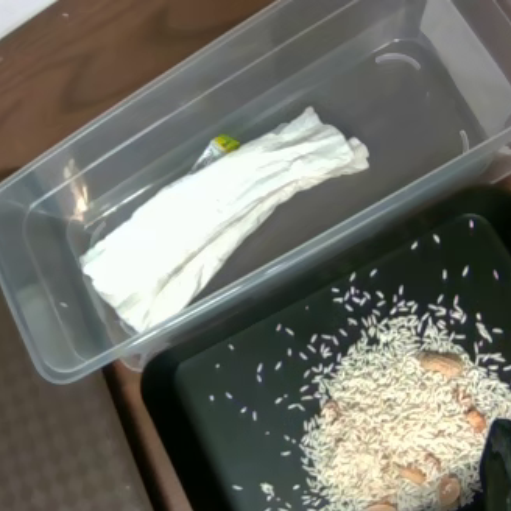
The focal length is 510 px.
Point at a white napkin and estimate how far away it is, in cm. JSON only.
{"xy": [159, 257], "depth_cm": 34.9}
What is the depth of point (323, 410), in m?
0.348
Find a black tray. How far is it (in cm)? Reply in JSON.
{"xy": [225, 444], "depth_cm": 36.5}
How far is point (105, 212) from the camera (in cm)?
37.6
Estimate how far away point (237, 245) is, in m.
0.350
